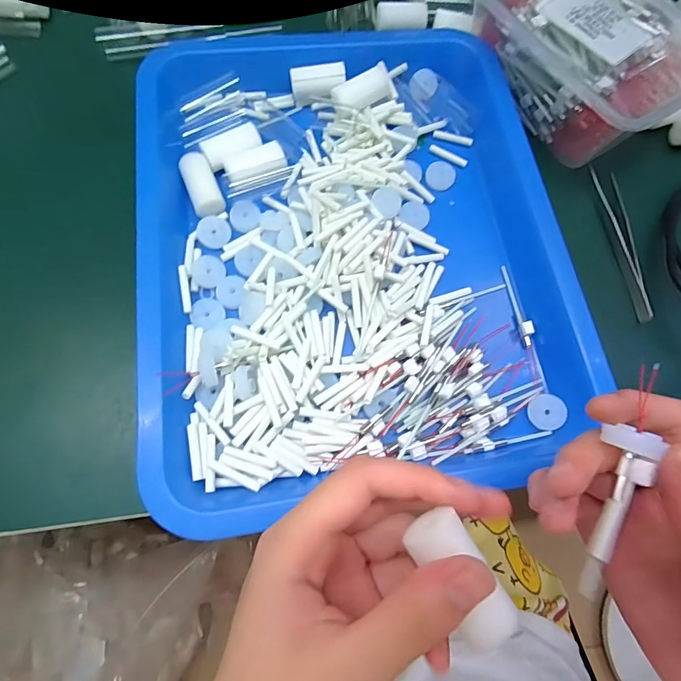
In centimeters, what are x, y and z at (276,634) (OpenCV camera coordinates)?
(-2.1, 9.5, 13.1)

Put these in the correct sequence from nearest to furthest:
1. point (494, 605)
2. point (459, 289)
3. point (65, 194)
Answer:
point (459, 289) → point (494, 605) → point (65, 194)

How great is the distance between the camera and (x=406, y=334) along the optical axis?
0.255 metres

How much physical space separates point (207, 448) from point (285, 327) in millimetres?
81

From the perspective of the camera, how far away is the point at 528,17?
282 millimetres

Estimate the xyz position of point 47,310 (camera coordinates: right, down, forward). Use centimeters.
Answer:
(-48.5, -5.0, 67.3)

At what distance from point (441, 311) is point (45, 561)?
0.756 m

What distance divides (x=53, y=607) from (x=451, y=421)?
2.624ft

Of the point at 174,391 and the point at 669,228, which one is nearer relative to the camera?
the point at 174,391

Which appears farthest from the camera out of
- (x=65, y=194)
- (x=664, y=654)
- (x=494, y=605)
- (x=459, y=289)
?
(x=65, y=194)

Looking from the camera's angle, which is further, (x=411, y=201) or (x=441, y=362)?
(x=411, y=201)

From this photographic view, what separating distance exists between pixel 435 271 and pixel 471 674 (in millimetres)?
317

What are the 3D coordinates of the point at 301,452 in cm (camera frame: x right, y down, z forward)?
(-2.2, 6.3, 22.8)

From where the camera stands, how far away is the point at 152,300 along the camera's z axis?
0.231m

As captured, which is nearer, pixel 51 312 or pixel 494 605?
pixel 494 605

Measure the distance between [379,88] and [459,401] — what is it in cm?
23.4

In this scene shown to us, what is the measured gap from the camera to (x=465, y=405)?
247 mm

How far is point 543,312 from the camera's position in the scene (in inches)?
10.46

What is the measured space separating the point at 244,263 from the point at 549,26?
0.879 ft

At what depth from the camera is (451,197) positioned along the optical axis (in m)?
0.300

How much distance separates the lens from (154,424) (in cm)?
21.0

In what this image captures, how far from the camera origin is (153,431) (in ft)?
0.685

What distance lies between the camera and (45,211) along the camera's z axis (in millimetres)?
623
